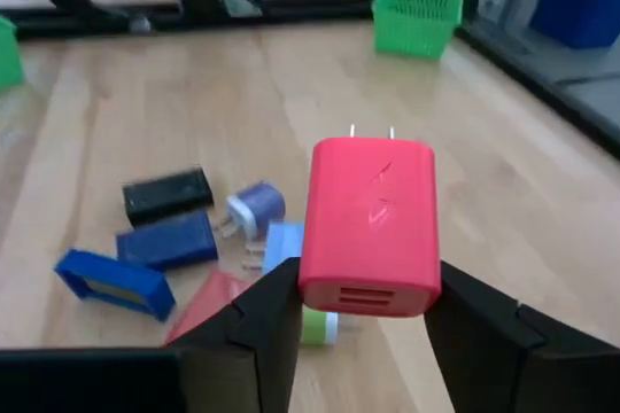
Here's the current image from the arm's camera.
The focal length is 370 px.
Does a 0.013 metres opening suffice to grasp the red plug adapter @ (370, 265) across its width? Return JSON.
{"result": false}
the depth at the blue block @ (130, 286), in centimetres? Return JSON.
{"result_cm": 20.7}
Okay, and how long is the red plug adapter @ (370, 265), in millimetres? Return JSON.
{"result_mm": 43}
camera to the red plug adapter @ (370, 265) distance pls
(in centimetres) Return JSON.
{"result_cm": 7.8}
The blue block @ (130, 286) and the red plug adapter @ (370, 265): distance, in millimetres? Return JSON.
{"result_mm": 178}
